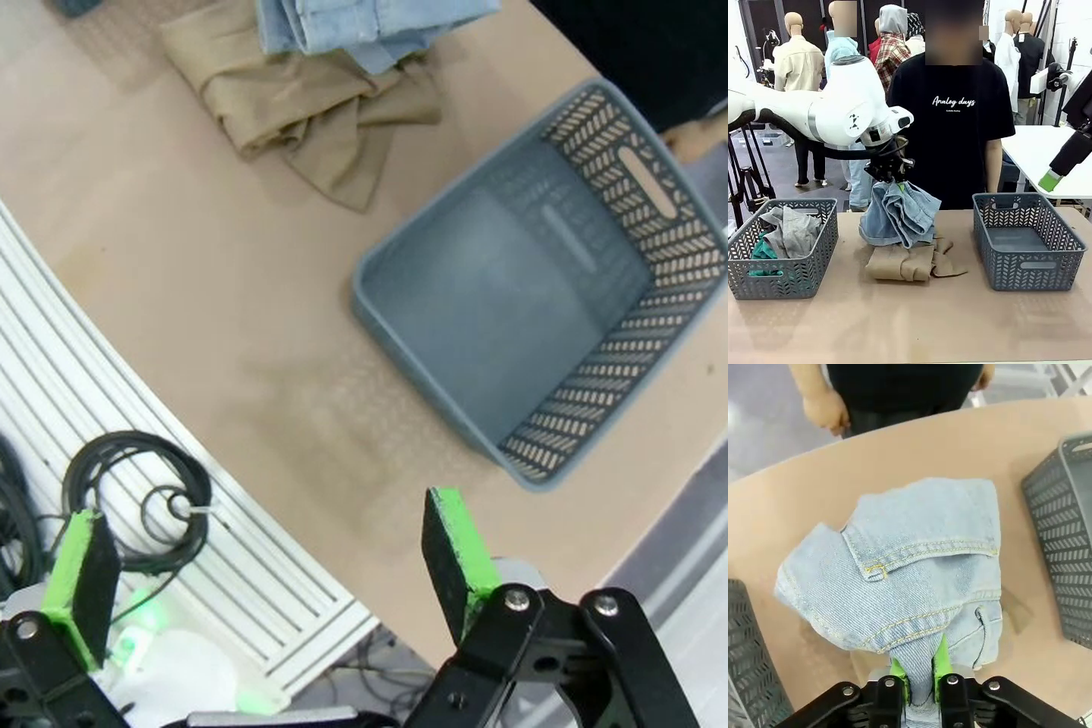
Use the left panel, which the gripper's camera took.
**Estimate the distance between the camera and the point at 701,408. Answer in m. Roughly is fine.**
0.56

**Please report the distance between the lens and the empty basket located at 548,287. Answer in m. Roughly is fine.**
0.54

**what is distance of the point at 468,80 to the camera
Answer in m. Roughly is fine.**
0.53

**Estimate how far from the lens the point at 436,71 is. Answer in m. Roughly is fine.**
0.53

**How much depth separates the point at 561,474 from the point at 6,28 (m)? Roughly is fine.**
0.07

